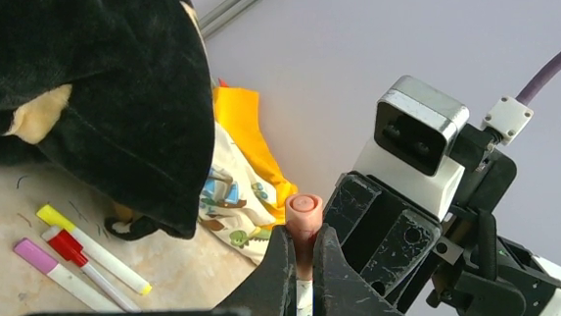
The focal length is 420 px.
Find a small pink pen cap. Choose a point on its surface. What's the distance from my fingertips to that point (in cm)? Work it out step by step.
Where the fingertips would meet: pixel (306, 237), depth: about 14.9 cm
Small pink pen cap: pixel (29, 251), depth: about 31.3 cm
Forward = object depth - fingertip depth = 31.3 - 14.9 = 16.4 cm
Right of the fingertips: about -20.7 cm
Down from the fingertips: about 3.2 cm
Total distance = sqrt(forward^2 + right^2 + down^2) = sqrt(16.4^2 + (-20.7)^2 + 3.2^2) = 26.6 cm
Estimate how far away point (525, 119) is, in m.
0.215
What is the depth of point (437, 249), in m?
0.231
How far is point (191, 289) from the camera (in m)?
0.474
